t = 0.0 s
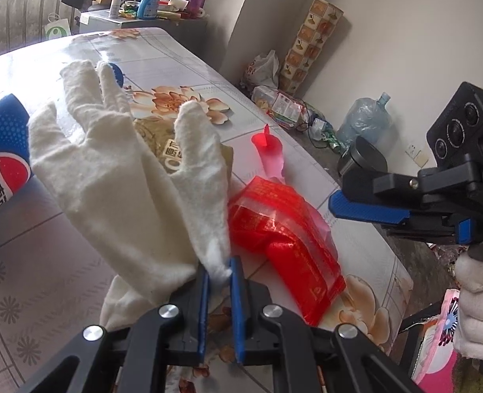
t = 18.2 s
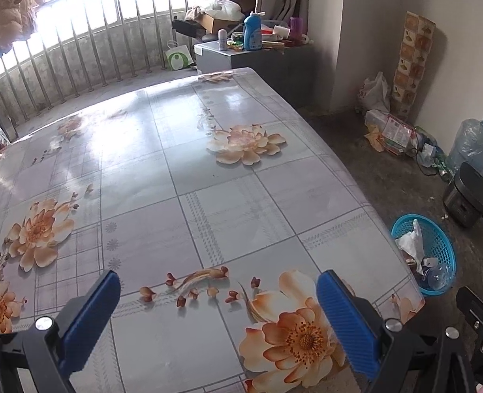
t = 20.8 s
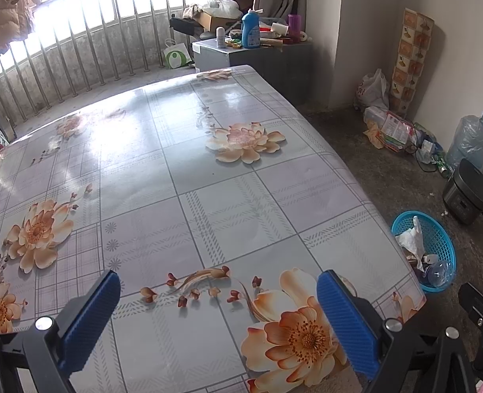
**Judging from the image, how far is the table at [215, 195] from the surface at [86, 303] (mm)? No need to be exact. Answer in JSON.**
{"answer_mm": 204}

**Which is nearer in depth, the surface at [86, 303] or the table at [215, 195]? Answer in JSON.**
{"answer": "surface at [86, 303]"}

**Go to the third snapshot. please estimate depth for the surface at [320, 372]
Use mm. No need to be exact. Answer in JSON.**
{"answer_mm": 147}

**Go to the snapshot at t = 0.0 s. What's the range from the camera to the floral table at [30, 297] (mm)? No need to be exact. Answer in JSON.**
{"answer_mm": 78}

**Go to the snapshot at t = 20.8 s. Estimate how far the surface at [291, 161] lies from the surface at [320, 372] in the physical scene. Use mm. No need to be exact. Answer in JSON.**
{"answer_mm": 241}

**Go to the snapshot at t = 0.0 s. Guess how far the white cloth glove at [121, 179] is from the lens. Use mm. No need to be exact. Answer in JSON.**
{"answer_mm": 96}

